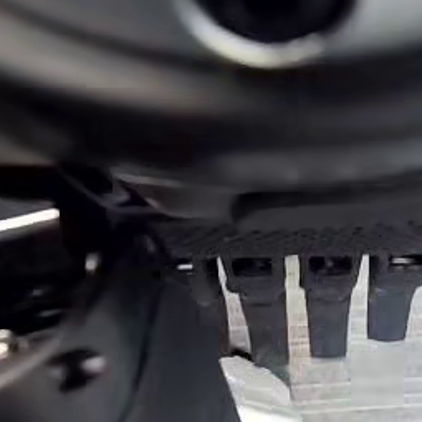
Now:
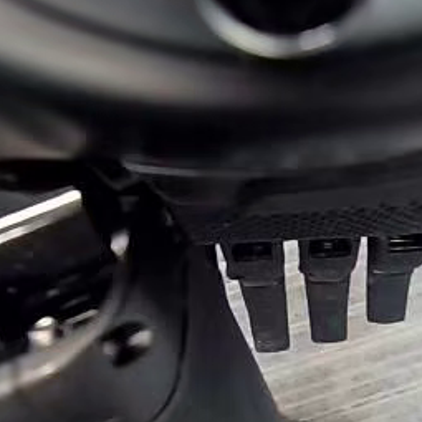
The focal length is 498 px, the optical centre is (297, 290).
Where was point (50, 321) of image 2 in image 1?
moved
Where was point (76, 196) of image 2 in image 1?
moved
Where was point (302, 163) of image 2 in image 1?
on the gripper
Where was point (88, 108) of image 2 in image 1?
on the gripper
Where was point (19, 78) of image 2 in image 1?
on the gripper
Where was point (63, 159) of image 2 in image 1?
on the gripper
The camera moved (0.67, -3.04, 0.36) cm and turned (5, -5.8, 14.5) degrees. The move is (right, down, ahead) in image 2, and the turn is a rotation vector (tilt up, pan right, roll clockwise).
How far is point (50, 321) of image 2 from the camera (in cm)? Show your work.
In image 1: it moved, so can't triangulate
Estimated depth ~ 6.2 cm
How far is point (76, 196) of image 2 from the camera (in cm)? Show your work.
In image 1: it moved, so can't triangulate
Estimated depth ~ 6.2 cm
